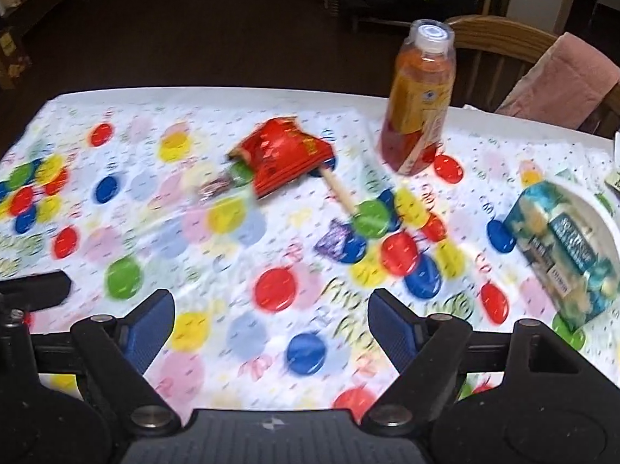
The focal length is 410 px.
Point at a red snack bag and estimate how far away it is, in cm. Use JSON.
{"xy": [282, 156], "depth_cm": 44.4}
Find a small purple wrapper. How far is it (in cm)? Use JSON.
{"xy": [331, 240], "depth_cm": 42.3}
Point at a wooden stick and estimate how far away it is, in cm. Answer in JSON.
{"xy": [339, 191], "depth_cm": 45.7}
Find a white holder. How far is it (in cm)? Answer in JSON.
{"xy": [570, 245], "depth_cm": 31.8}
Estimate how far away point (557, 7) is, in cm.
151.6
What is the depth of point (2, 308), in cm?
13.3
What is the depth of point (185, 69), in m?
1.831
